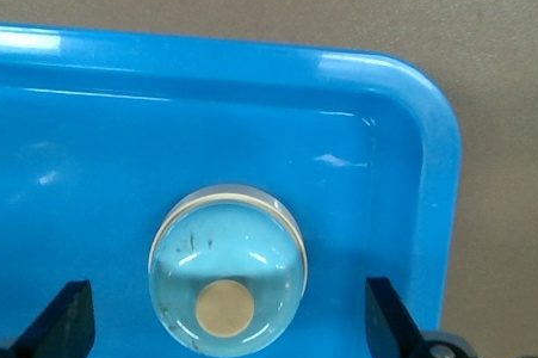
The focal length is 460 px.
Operator: How do I reposition the tool tip sideways and up or down so it's aimed at the bell at pixel 228,275, in cm?
Robot: left 0.0, up 0.5
